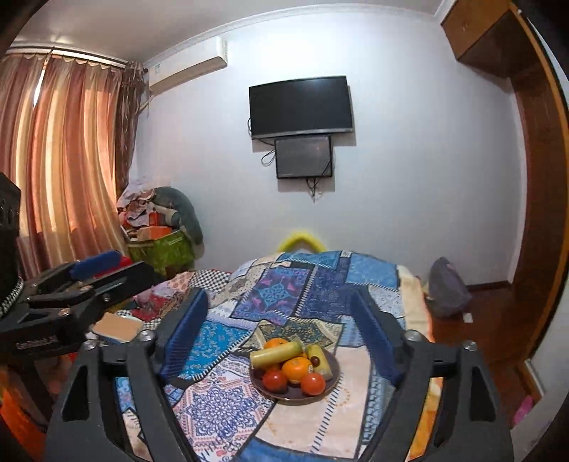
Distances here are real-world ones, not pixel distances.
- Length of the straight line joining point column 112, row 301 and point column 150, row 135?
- about 2.30 m
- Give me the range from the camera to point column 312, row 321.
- about 0.60 m
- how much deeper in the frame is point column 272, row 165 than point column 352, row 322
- about 1.00 m
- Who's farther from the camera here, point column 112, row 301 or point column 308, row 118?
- point column 308, row 118
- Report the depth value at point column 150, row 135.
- about 1.77 m
